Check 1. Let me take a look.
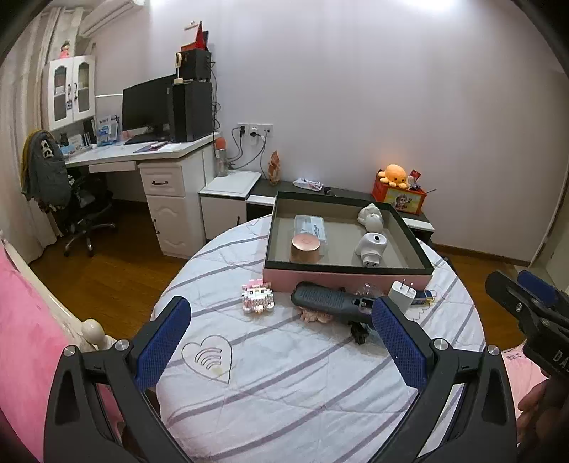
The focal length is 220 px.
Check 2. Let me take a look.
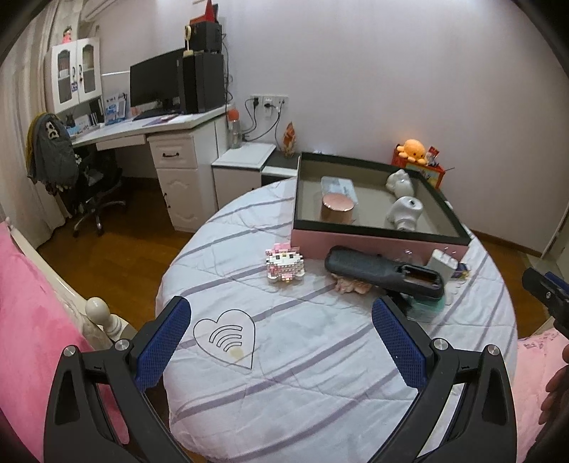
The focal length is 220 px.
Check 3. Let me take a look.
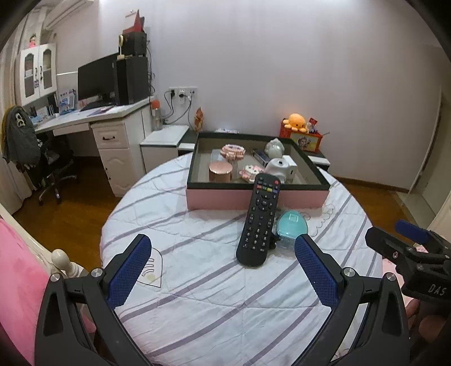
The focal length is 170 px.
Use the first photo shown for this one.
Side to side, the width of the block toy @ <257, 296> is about 42 mm.
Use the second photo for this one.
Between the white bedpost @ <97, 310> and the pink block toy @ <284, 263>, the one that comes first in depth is the pink block toy.
